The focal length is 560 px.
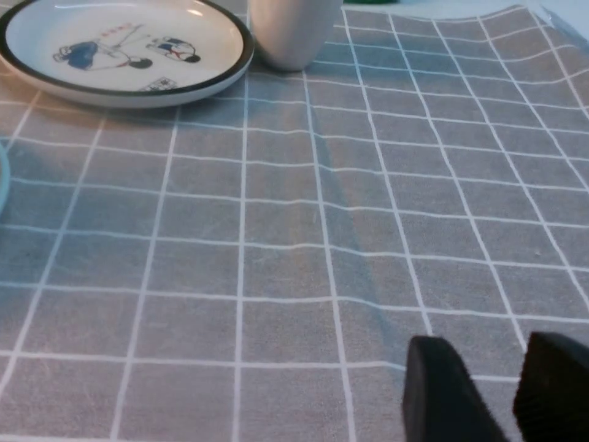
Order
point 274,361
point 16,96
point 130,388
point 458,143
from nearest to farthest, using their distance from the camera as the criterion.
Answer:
point 130,388 → point 274,361 → point 16,96 → point 458,143

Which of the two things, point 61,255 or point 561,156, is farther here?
point 561,156

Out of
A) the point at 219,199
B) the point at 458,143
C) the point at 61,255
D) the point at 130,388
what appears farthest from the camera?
the point at 458,143

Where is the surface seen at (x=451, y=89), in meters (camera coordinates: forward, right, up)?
(0.491, 0.137, 0.115)

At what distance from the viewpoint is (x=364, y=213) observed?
0.346 m

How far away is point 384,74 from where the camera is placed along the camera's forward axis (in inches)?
19.45

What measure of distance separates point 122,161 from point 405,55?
302 millimetres

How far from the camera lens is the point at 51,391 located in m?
0.228

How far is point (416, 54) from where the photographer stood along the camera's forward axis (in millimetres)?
534

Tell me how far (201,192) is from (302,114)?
12.4 cm

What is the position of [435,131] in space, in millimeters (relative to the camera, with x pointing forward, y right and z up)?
(434, 109, 69)

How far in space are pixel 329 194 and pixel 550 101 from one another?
0.261 metres

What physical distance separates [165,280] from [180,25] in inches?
11.54

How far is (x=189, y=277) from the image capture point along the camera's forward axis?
0.936 feet

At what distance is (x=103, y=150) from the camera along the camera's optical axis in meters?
0.355

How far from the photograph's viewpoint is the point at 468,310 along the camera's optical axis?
29.7 cm

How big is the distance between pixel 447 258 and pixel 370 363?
9.6 centimetres

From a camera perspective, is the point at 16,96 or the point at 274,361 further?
the point at 16,96

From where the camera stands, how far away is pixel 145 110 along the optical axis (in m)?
0.397

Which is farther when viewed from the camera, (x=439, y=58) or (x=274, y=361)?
(x=439, y=58)

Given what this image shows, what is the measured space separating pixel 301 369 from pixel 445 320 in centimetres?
8.5

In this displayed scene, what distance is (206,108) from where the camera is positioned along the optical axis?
0.411 m

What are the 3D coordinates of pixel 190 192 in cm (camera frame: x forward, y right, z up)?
(33.7, -6.3, 1.7)
